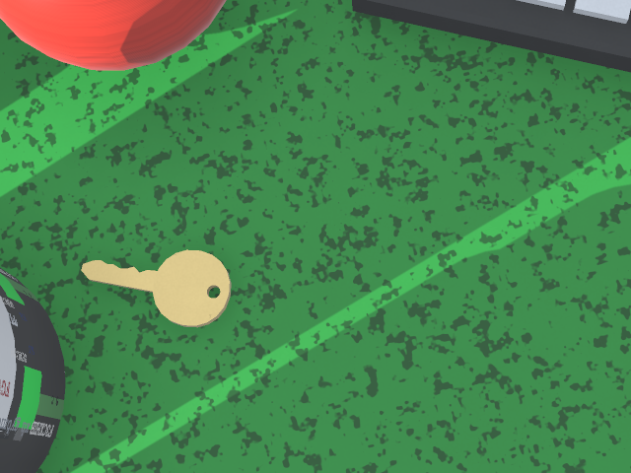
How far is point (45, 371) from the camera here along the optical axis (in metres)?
0.30

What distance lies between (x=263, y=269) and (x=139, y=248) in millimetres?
39

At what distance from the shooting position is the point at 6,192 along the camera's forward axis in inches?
13.20

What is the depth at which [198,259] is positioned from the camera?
323 mm

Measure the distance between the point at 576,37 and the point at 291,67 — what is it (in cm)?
8.8

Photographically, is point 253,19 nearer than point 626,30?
No

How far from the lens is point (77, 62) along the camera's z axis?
0.31m

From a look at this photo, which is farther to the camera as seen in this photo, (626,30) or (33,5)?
(626,30)

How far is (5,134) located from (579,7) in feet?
0.60

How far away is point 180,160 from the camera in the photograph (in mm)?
334

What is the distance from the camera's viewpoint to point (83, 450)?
0.32m

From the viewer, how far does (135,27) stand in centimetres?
29.2

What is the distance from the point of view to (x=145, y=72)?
34.2 centimetres

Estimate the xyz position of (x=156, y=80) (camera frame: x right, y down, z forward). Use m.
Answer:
(-0.051, -0.050, 0.341)

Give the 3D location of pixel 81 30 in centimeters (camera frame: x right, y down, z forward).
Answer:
(-6.4, -5.6, 29.1)

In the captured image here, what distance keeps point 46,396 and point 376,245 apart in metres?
0.10

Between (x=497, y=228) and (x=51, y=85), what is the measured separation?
148mm

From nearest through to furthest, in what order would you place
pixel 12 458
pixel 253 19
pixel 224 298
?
pixel 12 458 → pixel 224 298 → pixel 253 19

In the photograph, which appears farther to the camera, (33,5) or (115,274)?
(115,274)

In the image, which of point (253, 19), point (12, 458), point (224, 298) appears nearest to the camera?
point (12, 458)

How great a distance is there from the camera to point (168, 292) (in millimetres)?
321

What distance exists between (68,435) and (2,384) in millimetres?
59

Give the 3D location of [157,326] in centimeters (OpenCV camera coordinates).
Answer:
(-4.8, 2.7, 32.2)
